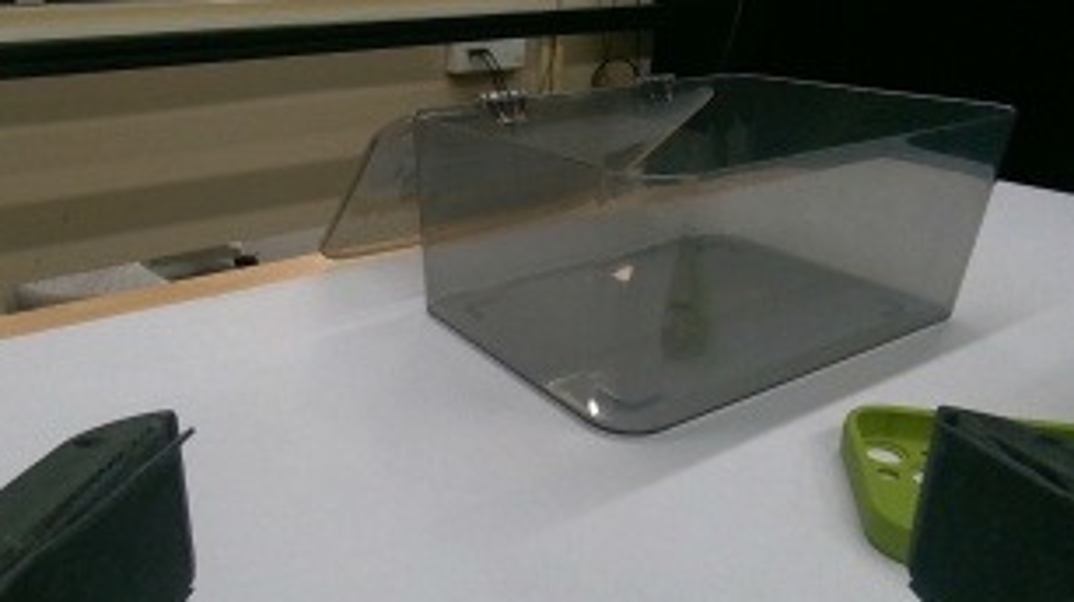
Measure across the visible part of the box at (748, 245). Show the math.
Physical span: about 25.2 cm
Endpoints: (429, 280), (978, 221)
Apparent span = sqrt((978 - 429)^2 + (280 - 221)^2) = 552 px
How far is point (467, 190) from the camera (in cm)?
32.0
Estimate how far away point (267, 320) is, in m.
0.39
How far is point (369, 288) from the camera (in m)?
0.42
